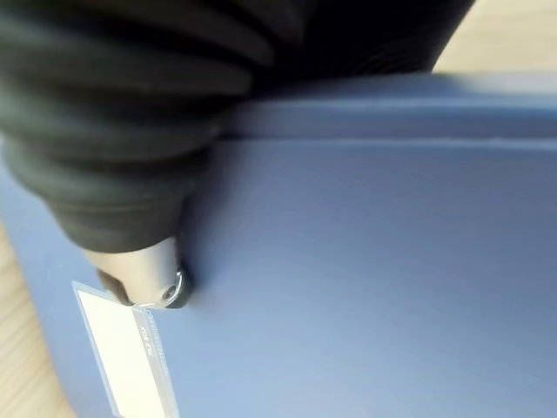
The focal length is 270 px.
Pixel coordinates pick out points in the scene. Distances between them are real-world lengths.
How far are pixel (x=391, y=45) and pixel (x=407, y=289) from each other? -> 67 millimeters
Give me the depth of pixel (x=391, y=45). -> 77 millimeters
Between pixel (x=484, y=297) and pixel (x=305, y=337), which is at greater depth? -> pixel (x=305, y=337)
What is the depth value of pixel (x=85, y=112)? -> 44 millimeters
